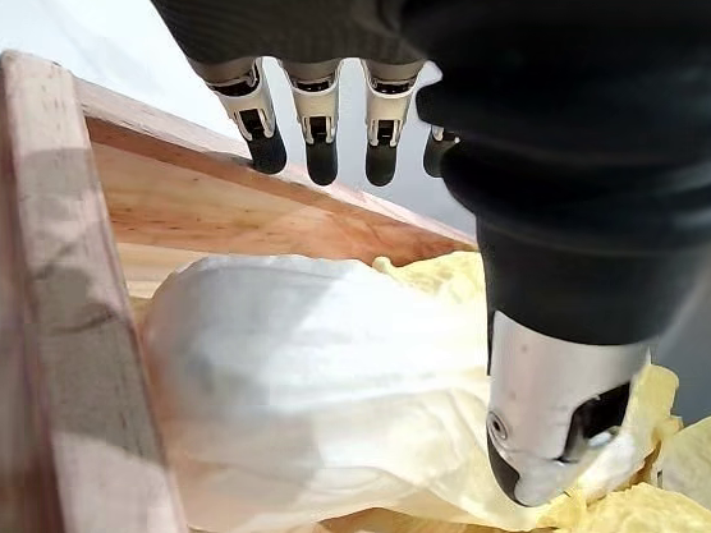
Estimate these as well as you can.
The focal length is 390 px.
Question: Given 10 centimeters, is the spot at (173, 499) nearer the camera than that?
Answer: yes

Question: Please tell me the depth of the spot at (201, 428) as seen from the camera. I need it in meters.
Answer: approximately 0.090 meters

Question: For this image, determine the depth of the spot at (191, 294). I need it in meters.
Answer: approximately 0.099 meters

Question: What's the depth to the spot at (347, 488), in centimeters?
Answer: approximately 10.7 centimeters

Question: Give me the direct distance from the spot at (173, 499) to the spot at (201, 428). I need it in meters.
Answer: approximately 0.027 meters

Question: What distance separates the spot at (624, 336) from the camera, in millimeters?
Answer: approximately 65 millimeters

